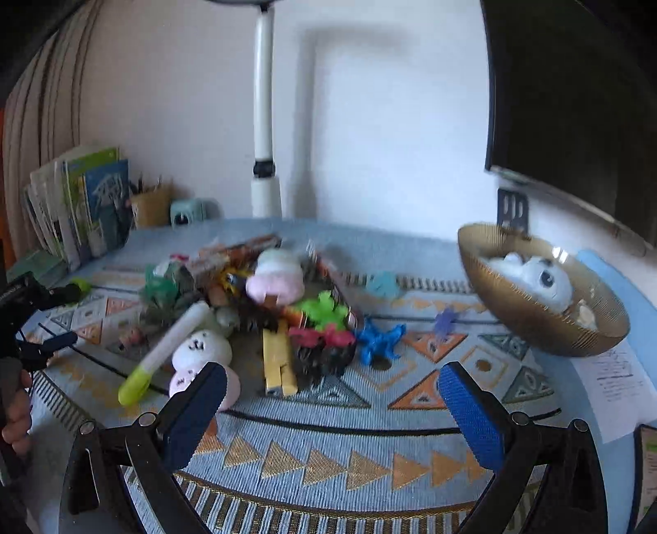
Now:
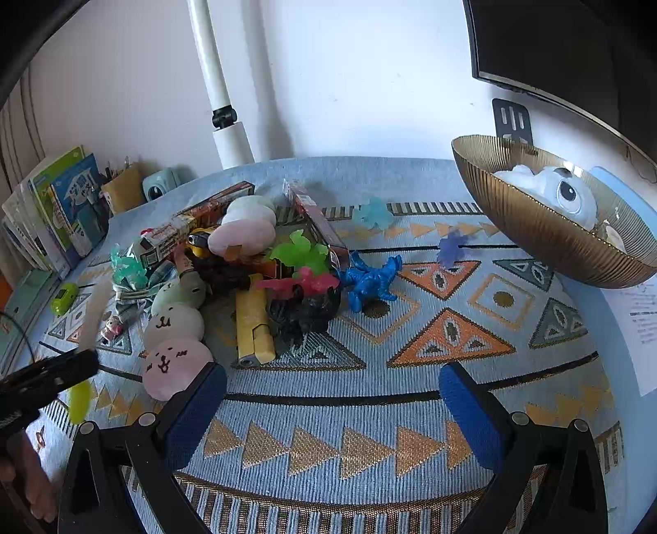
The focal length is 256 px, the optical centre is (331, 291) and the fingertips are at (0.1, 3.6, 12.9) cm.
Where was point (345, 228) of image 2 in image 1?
[359, 294]
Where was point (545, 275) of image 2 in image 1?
[521, 347]
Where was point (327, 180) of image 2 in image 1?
[346, 247]
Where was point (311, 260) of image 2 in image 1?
[332, 318]
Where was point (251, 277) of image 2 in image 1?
[278, 321]
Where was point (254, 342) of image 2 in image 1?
[281, 378]
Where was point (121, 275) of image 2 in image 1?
[151, 291]
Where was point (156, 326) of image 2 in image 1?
[188, 347]
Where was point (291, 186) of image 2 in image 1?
[316, 249]
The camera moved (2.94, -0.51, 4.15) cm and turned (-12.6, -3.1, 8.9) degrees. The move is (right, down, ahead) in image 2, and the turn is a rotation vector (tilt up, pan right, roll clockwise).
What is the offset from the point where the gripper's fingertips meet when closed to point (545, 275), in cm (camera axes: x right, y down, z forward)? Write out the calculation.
Match in image 1: (521, 347)
Lens distortion: too large to triangulate
Depth by eye ≈ 17.4 cm
Right of the camera ≈ 19.9 cm
Down from the camera ≈ -1.6 cm
From the fingertips = (right, down, depth) - fingertips = (19.9, -1.6, 17.4) - (0.1, 3.6, 12.9) = (19.8, -5.2, 4.5) cm
Is that point where the fingertips would close? no
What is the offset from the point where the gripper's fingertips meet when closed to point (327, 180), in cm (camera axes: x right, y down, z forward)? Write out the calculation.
Match in image 1: (346, 247)
Lens distortion: small
With the camera's turn undone = (346, 247) rotated by (12.6, 3.1, -8.9) degrees = (349, 183)
Disparity in x = 349 - 327 = 22 px
Pixels from centre = 349 - 331 = 18 px
Depth = (focal length · move right - pixels from centre · move ahead) / disparity = (256 · 2.94 - 18 · 4.15) / 22 = (752.64 - 74.7) / 22 = 677.94 / 22 = 30.8 cm
Right of the camera ≈ -0.6 cm
Down from the camera ≈ -14.4 cm
From the fingertips = (right, down, depth) - fingertips = (-0.6, -14.4, 30.8) - (0.1, 3.6, 12.9) = (-0.7, -18.0, 17.9) cm
Is that point where the fingertips would close? no
